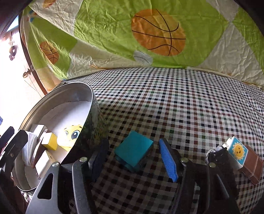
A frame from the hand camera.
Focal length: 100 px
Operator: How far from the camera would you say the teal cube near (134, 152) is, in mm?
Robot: 107mm
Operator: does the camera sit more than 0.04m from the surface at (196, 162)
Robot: Yep
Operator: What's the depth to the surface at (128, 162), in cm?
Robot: 9.9cm
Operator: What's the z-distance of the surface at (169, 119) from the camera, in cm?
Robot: 16.9cm
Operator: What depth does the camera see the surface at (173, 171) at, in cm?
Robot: 6.5cm
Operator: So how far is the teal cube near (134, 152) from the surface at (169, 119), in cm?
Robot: 9.3cm
